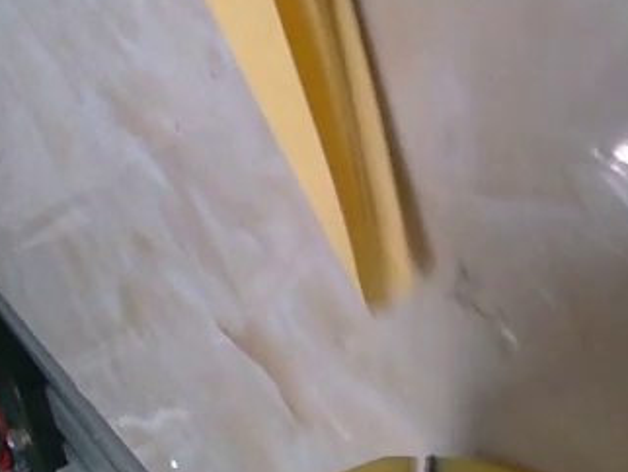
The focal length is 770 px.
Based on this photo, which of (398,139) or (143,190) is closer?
(398,139)

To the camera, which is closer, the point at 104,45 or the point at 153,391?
the point at 104,45

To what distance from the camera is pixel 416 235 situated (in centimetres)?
8.8

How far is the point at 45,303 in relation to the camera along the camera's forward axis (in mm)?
265

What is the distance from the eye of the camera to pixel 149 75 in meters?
0.132

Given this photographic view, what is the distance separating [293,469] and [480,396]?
0.064 m

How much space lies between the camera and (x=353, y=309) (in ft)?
0.345

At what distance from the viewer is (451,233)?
8.3 cm

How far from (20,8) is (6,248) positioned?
13.0 centimetres

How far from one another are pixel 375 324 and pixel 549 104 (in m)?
0.046

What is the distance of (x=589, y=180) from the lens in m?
0.064

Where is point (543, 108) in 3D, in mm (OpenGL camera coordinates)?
(20, 11, -66)

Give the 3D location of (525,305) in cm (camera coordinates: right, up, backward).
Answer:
(2.2, -0.7, -7.7)

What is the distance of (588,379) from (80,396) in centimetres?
23.5

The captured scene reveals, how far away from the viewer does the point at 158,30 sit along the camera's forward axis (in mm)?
123

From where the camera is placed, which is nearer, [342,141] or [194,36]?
[342,141]

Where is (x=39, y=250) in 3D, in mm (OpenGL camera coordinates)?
(-82, -4, -246)

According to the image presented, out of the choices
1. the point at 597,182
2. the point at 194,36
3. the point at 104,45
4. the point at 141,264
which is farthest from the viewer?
the point at 141,264

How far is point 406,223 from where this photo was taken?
89 mm

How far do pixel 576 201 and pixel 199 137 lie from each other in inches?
2.86

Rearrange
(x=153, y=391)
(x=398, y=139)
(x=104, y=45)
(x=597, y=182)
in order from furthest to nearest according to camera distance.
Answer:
(x=153, y=391) → (x=104, y=45) → (x=398, y=139) → (x=597, y=182)

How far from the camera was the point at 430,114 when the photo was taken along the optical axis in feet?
0.258
